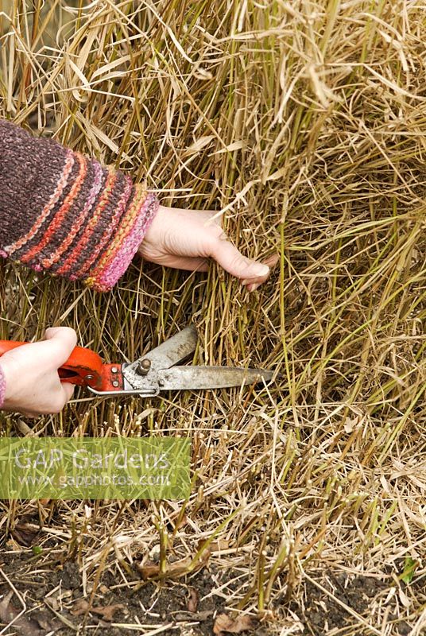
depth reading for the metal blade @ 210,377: 1.35 m
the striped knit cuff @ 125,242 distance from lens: 1.30 m
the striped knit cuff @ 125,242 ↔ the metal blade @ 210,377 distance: 0.19 m
